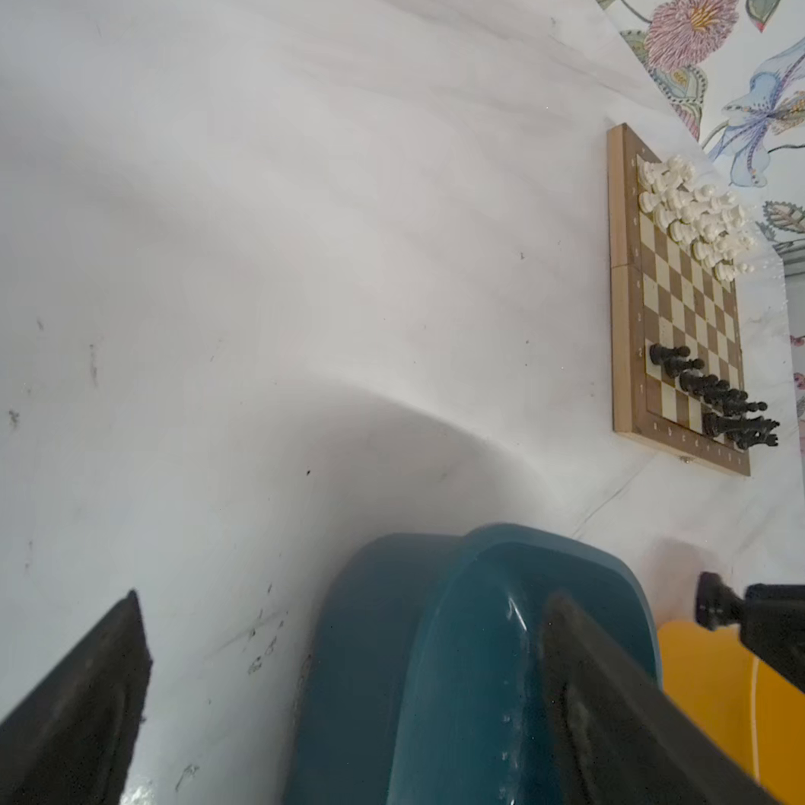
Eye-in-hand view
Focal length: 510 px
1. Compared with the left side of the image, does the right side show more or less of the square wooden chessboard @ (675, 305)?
more
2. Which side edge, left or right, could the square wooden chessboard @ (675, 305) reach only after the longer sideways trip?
left
